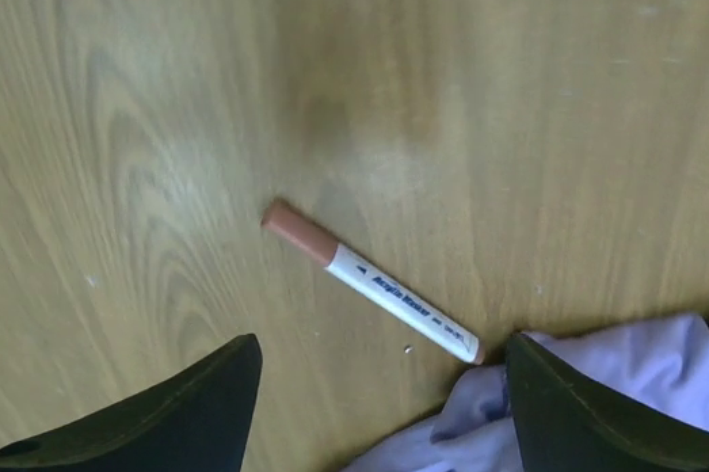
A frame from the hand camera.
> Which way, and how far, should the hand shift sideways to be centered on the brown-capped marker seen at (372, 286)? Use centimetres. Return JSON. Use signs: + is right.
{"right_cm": -0.6}
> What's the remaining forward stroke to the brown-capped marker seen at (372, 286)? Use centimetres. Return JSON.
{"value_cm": 6.0}
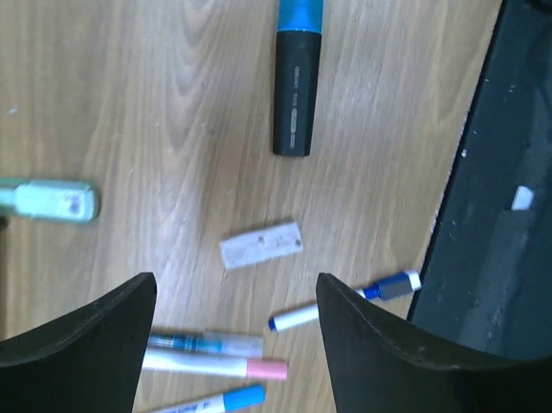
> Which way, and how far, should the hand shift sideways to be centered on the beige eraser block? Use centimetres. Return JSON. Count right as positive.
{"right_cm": 1.4}
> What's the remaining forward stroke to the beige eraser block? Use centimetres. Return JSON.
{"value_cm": 7.3}
